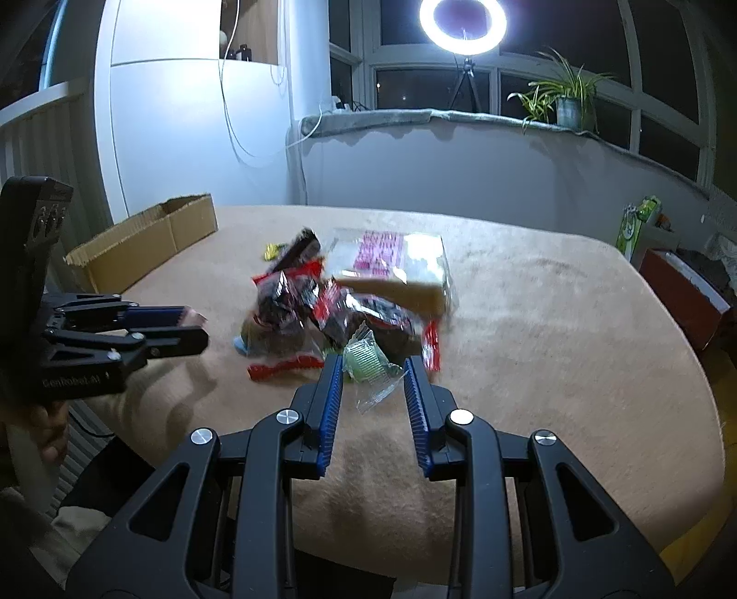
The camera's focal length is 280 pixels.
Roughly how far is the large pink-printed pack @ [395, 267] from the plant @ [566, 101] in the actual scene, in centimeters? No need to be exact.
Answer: Approximately 82 centimeters.
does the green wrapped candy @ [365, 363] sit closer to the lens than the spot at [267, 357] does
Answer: Yes.
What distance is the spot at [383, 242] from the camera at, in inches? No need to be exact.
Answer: Approximately 10 inches.
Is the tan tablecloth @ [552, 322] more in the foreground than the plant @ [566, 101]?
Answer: Yes.
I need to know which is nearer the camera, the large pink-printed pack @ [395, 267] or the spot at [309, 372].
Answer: The spot at [309, 372].
